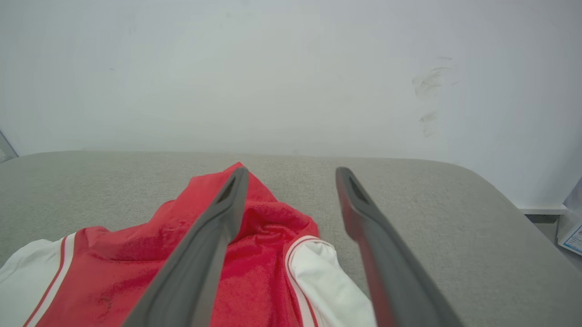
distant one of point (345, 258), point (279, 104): Point (279, 104).
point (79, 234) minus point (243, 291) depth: 4.0 centimeters.
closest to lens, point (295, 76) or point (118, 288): Point (118, 288).
